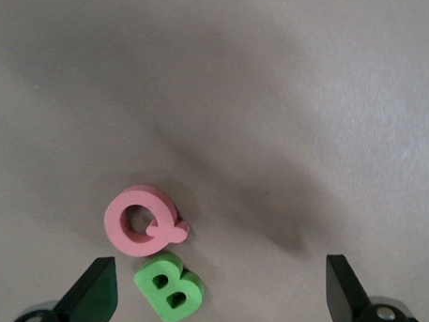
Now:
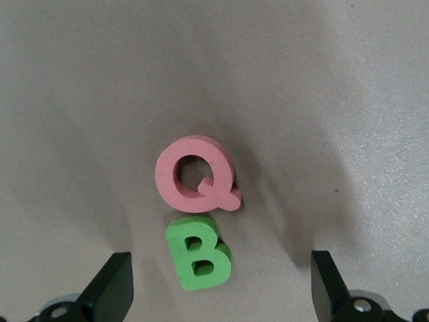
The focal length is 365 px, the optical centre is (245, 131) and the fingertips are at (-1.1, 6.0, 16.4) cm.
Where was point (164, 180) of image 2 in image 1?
[116, 235]
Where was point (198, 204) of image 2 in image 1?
[152, 245]
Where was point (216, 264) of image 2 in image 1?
[186, 292]
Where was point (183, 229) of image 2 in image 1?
[148, 271]
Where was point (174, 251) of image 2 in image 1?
[146, 293]
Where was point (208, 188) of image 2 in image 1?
[155, 228]
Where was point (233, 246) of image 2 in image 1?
[198, 271]
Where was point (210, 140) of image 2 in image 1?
[143, 187]
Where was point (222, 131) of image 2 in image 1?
[154, 177]
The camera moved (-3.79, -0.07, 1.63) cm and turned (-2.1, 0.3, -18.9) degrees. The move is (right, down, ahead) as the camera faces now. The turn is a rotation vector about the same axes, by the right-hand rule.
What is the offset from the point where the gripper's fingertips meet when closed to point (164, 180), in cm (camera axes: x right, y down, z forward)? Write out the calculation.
In image 1: (116, 235)
Lens distortion: small
Without the rotation = (116, 235) rotated by (2.1, -0.3, 18.9) degrees = (90, 174)
Parallax in x = 90 - 164 = -74 px
Pixels from centre = 90 - 245 = -155 px
Depth = (focal length × move right - pixels from centre × move ahead) / parallax = (365 × (-3.79) - (-155) × 1.63) / (-74) = (-1383.35 - (-252.65)) / (-74) = -1130.7 / (-74) = 15.3 cm
Right of the camera = (x - centre x) × depth / focal length = (164 - 245) × 15.3 / 365 = -3.4 cm
Down from the camera = (y - centre y) × depth / focal length = (180 - 131) × 15.3 / 365 = 2.1 cm
Offset = (right, down, depth) - fingertips = (-3.4, 2.1, 15.3) - (-1.1, 6.0, 16.4) = (-2.3, -3.9, -1.1) cm
Between the fingers? no
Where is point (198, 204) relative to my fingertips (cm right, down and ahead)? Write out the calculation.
In image 1: (152, 245)
Lens distortion: small
Without the rotation = (152, 245) rotated by (2.1, -0.3, 18.9) degrees = (121, 195)
Parallax in x = 121 - 198 = -77 px
Pixels from centre = 121 - 245 = -124 px
Depth = (focal length × move right - pixels from centre × move ahead) / parallax = (365 × (-3.79) - (-124) × 1.63) / (-77) = (-1383.35 - (-202.12)) / (-77) = -1181.23 / (-77) = 15.3 cm
Right of the camera = (x - centre x) × depth / focal length = (198 - 245) × 15.3 / 365 = -2.0 cm
Down from the camera = (y - centre y) × depth / focal length = (204 - 131) × 15.3 / 365 = 3.1 cm
Offset = (right, down, depth) - fingertips = (-2.0, 3.1, 15.3) - (-1.1, 6.0, 16.4) = (-0.9, -2.9, -1.1) cm
Between the fingers? no
